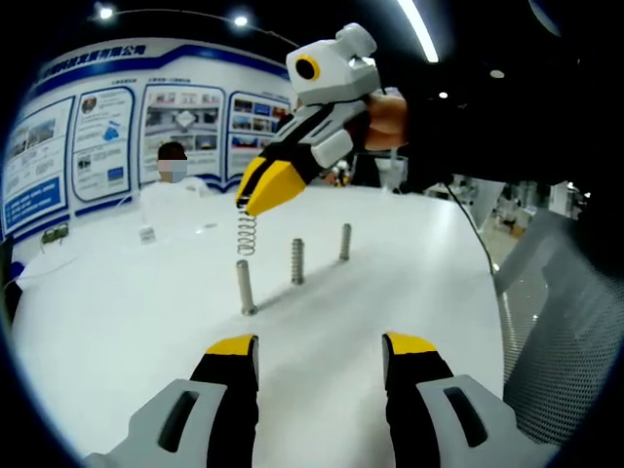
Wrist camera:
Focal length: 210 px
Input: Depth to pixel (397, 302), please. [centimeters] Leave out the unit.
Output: 22
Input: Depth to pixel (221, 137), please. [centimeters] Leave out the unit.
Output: 188
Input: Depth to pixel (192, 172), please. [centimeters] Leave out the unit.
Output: 176
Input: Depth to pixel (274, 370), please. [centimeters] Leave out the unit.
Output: 13
